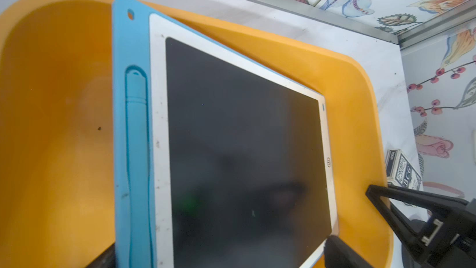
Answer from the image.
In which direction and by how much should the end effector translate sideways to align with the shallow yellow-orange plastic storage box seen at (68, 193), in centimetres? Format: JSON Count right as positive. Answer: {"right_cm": -13}
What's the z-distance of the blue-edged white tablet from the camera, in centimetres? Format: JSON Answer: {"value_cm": 13}
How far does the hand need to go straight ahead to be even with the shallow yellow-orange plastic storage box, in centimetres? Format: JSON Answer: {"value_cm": 6}
